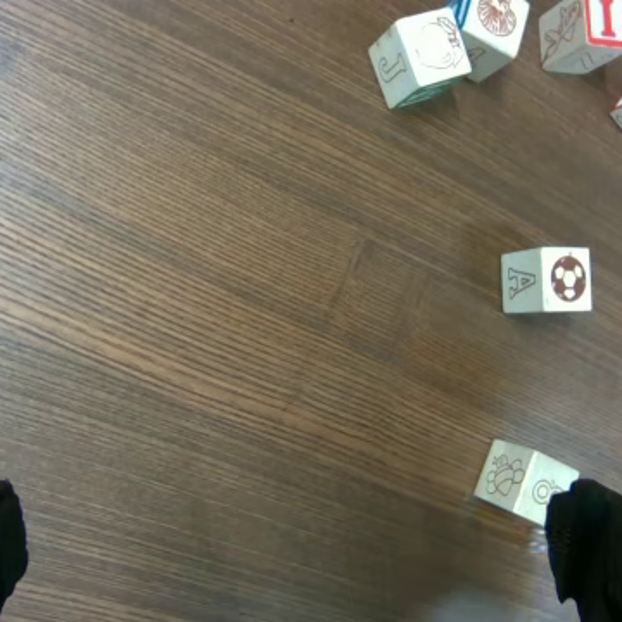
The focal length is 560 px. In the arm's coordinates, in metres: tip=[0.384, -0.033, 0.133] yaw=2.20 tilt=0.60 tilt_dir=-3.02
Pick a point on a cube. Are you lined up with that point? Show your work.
Cube: pixel (527, 481)
Going straight down, the gripper lands at: (182, 411)
Offset right in the image ≈ 0.151 m
Offset up in the image ≈ -0.032 m
Image right, in the arm's axes = (cos(yaw), sin(yaw)) = (cos(2.20), sin(2.20)) = (-0.589, 0.808)
Image up, in the arm's axes = (-sin(yaw), cos(yaw)) = (-0.808, -0.589)
Move = offset right × image right + offset up × image up = 0.151 × (-0.589, 0.808) + (-0.032) × (-0.808, -0.589) = (-0.063, 0.141) m
Goal = tip + move = (0.384, -0.033) + (-0.063, 0.141) = (0.321, 0.108) m
Distance to move = √((-0.063)² + 0.141²) = 0.154 m
Lined up (within 0.02 m)? 0.154 ≥ 0.02, so no
